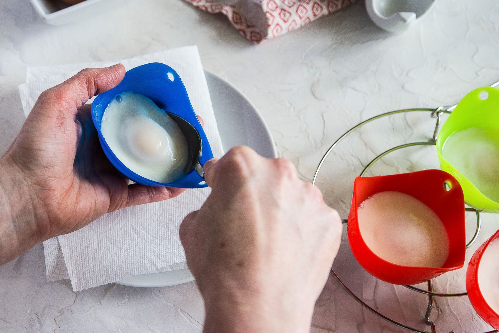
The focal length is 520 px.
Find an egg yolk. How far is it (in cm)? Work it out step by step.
Pixel: (147, 139)
Opposite edges: (127, 121), (172, 160)
Apparent size = sqrt((172 - 127)^2 + (160 - 121)^2) = 60 px
Real size: about 4.3 cm
Depth = focal length * real size / apparent size = 520 * 4.3 / 60 = 37.3 cm
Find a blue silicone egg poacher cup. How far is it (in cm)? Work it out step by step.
Pixel: (172, 105)
Opposite edges: (128, 70), (202, 186)
Apparent size = sqrt((202 - 128)^2 + (186 - 70)^2) = 138 px
Real size: about 10.0 cm
Depth = focal length * real size / apparent size = 520 * 10.0 / 138 = 37.7 cm
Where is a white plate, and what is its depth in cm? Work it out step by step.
Pixel: (231, 134)
Opposite edges: (158, 286), (246, 98)
Apparent size = sqrt((246 - 158)^2 + (286 - 98)^2) = 208 px
Real size: about 17.3 cm
Depth = focal length * real size / apparent size = 520 * 17.3 / 208 = 43.2 cm
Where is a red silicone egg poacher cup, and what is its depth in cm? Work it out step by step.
Pixel: (430, 197)
Opposite edges: (359, 262), (460, 185)
Apparent size = sqrt((460 - 359)^2 + (262 - 185)^2) = 127 px
Real size: about 8.9 cm
Depth = focal length * real size / apparent size = 520 * 8.9 / 127 = 36.4 cm
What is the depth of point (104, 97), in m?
0.366
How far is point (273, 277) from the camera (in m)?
0.273
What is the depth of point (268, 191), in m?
0.287
